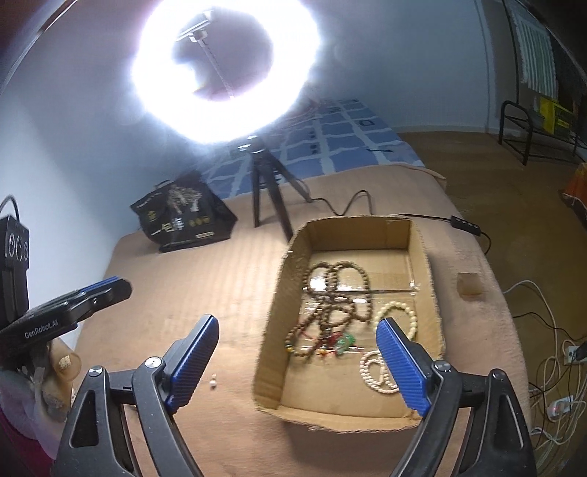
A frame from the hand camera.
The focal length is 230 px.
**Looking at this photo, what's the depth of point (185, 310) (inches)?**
I'd say 14.6 inches.

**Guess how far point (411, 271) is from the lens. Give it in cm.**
Roughly 28.8 centimeters.

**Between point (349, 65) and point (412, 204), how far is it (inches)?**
Just about 52.0 inches.

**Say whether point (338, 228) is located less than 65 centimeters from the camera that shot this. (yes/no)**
Yes

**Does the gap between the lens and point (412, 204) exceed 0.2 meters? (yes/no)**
Yes

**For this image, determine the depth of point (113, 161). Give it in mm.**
604 millimeters, roughly.

